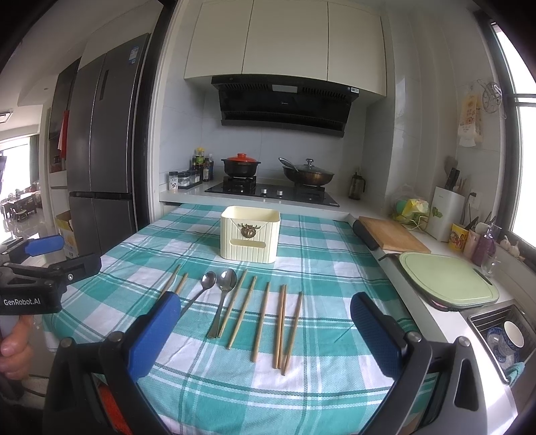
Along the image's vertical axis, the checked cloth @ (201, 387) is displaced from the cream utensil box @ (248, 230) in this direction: down.
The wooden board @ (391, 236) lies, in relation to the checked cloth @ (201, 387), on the right side of it in the image.
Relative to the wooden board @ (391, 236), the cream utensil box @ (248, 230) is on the left in the image.
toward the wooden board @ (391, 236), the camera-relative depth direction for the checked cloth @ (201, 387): farther
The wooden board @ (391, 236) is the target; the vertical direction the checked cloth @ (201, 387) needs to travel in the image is up.
